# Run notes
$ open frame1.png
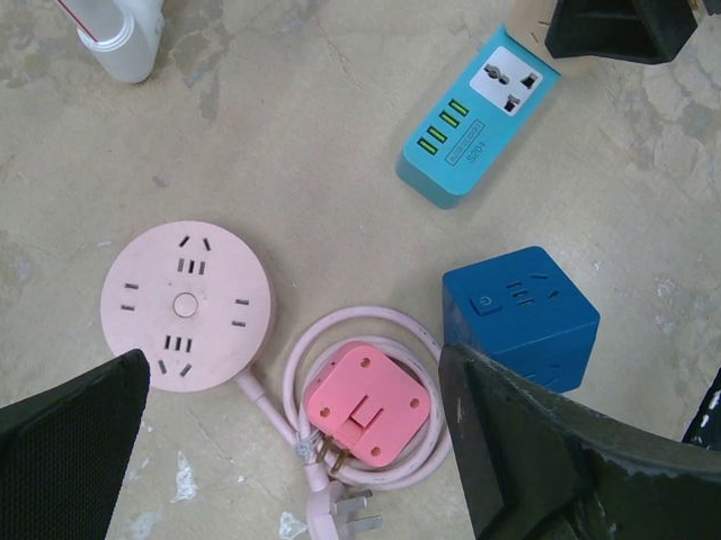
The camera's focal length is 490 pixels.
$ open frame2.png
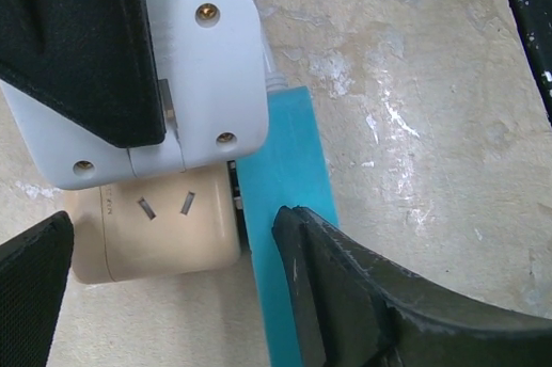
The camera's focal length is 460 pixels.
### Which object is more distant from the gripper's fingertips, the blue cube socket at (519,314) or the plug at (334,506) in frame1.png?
the plug

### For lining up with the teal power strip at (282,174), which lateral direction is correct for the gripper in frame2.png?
right

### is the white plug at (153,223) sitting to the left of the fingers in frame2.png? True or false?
true

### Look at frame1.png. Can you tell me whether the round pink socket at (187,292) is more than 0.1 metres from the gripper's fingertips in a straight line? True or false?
true

